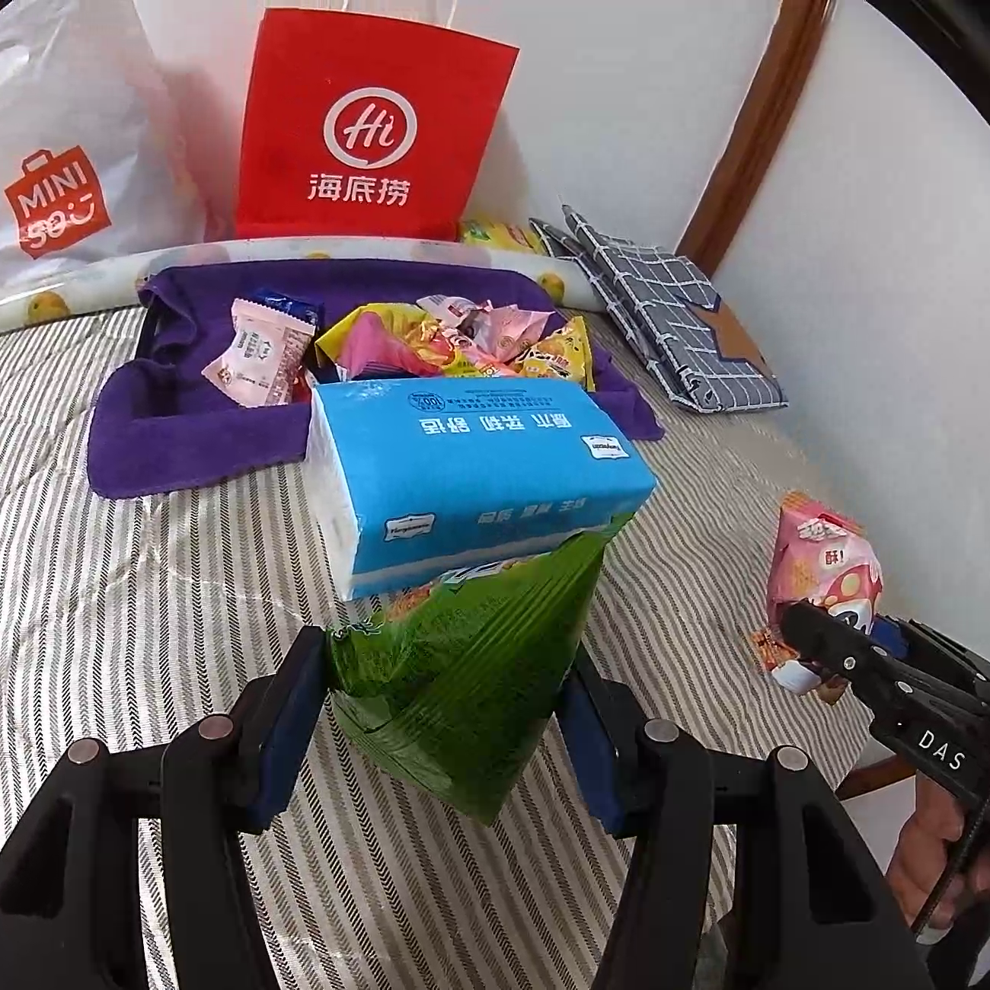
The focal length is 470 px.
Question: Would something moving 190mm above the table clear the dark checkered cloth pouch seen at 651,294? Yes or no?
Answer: yes

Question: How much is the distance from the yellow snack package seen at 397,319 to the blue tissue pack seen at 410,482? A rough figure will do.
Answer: 134mm

